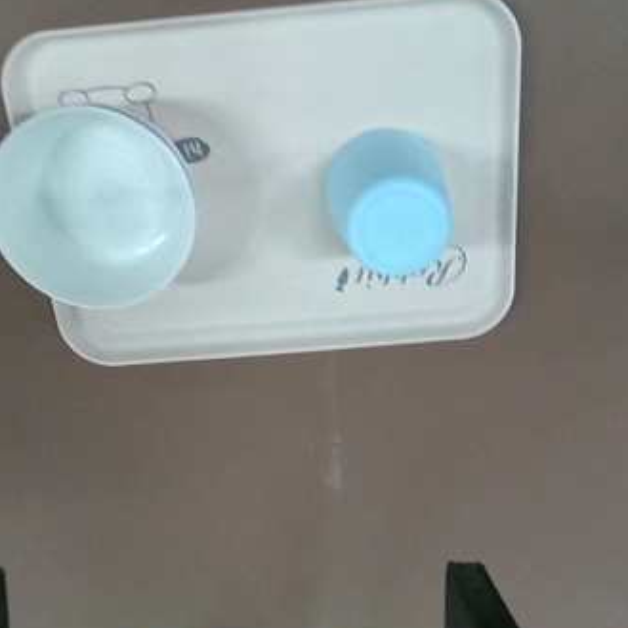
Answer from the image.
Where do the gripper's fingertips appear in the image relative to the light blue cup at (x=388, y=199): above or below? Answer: The gripper's fingertips appear below the light blue cup at (x=388, y=199) in the image.
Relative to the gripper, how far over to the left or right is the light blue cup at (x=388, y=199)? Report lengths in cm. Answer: For the light blue cup at (x=388, y=199): 6.8 cm to the right.
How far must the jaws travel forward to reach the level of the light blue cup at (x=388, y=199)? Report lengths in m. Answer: 0.230 m more.
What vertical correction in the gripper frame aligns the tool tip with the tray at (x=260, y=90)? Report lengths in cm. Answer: In the tool frame, the vertical correction needed to align with the tray at (x=260, y=90) is 16.2 cm up.
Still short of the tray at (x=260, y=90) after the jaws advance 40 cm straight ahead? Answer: Nope
